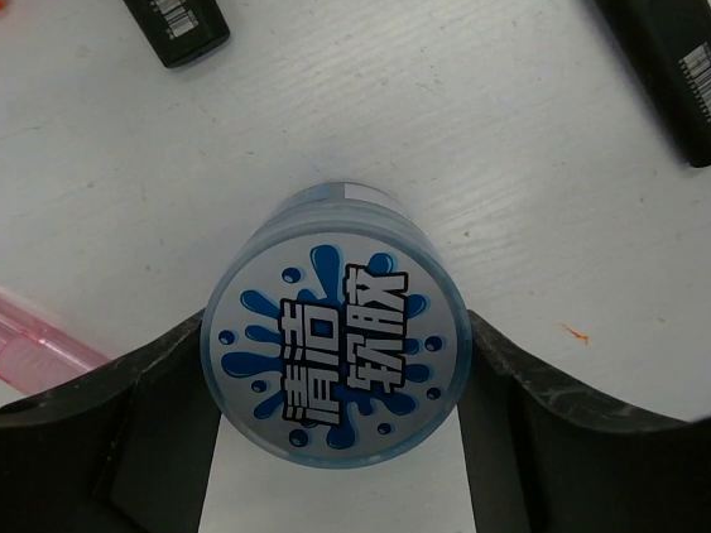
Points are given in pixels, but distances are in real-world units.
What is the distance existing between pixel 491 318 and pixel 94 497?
5.88 inches

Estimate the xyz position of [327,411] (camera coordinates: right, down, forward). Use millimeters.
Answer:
(-7, 34, 118)

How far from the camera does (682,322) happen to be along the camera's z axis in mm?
191

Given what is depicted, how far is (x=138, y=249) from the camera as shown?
18.0 centimetres

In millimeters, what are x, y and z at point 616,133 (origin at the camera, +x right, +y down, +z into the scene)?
(91, -47, 171)

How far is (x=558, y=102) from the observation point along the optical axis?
0.168 metres

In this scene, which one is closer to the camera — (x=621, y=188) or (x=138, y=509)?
(x=138, y=509)

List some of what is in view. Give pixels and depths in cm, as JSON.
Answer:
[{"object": "blue jar", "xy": [337, 322], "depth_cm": 11.2}, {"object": "pink marker", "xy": [17, 347], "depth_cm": 17.8}]

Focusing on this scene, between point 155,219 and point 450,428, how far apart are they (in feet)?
0.462

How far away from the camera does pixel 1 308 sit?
0.181 metres

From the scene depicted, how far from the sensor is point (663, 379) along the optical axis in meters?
0.198

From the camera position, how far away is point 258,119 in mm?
168

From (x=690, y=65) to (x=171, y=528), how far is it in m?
0.191

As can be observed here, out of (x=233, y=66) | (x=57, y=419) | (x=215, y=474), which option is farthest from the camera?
(x=215, y=474)

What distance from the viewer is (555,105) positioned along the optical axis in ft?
0.552

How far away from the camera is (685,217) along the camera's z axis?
180 mm

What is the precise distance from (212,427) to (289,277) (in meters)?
0.048

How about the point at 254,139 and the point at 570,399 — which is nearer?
the point at 570,399
